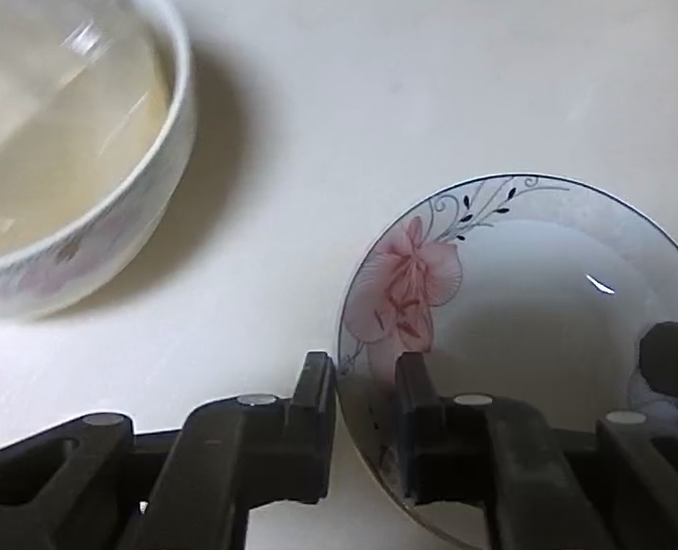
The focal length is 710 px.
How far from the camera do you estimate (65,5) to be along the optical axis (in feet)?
0.53

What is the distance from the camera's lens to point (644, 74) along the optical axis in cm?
28.0

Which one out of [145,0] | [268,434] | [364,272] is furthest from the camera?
[145,0]

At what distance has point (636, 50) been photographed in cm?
28.9

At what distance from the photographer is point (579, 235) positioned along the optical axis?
7.25 inches

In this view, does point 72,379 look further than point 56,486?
Yes

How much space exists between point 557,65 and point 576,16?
0.127 ft

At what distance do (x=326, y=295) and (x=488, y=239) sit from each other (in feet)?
0.20

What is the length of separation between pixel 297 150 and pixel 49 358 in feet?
0.37

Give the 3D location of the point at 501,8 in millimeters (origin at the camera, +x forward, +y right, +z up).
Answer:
(297, 73, 120)

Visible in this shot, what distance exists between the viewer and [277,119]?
25.9 cm

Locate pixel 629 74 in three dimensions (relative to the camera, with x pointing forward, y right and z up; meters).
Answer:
(0.280, 0.126, 0.086)

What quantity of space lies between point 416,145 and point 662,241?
106 mm

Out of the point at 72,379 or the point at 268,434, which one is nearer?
the point at 268,434

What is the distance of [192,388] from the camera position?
207 mm

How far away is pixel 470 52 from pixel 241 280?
0.14 m

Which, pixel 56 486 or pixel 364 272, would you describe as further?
pixel 364 272

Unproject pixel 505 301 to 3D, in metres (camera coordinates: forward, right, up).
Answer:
(0.183, 0.044, -0.007)

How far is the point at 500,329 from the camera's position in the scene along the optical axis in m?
0.18

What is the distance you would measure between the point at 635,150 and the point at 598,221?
95 mm

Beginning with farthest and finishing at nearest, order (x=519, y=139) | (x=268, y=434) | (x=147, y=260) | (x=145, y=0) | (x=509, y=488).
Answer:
(x=519, y=139)
(x=147, y=260)
(x=145, y=0)
(x=268, y=434)
(x=509, y=488)

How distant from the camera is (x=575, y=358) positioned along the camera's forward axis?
0.587 ft

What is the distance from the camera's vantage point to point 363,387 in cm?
16.5
